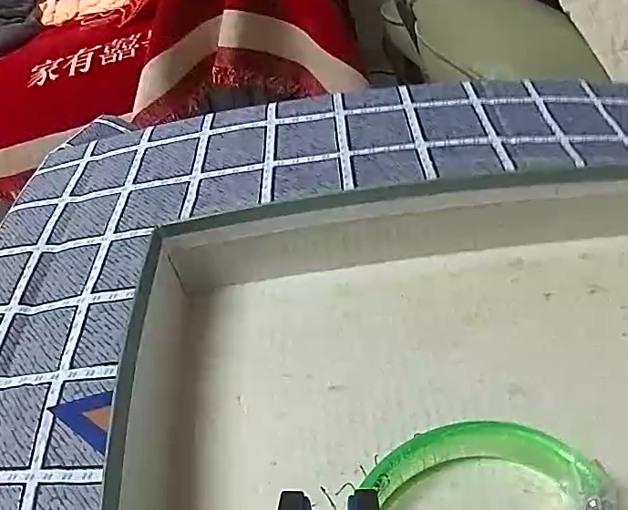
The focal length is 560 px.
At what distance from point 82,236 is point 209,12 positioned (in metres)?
0.57

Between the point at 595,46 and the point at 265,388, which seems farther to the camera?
the point at 595,46

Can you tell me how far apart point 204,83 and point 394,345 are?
2.236ft

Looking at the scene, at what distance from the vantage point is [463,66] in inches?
22.37

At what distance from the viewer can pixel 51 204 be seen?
0.972 ft

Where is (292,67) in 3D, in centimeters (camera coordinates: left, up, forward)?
(3.3, 27.5, 78.9)

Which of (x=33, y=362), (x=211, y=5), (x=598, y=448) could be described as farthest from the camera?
(x=211, y=5)

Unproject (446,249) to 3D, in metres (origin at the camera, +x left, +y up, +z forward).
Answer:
(-0.051, 0.003, 0.214)

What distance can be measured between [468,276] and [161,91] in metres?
0.67

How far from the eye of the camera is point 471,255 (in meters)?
0.21

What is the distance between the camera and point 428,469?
14.9 cm

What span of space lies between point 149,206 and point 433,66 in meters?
0.46

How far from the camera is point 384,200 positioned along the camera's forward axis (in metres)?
0.20

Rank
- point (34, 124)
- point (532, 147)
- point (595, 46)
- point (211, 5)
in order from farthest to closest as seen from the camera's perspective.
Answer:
point (34, 124) → point (211, 5) → point (595, 46) → point (532, 147)

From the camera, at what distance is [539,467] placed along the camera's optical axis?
13.9 centimetres

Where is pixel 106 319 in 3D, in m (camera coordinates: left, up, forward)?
(0.085, -0.024, 0.219)

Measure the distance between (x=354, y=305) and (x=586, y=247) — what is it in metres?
0.10

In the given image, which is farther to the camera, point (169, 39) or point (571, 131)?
point (169, 39)

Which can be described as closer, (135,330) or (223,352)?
(135,330)

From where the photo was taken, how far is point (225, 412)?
17.5 cm

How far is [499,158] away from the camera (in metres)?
0.27

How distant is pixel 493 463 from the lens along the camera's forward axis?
147mm

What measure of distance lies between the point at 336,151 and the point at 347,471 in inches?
7.18
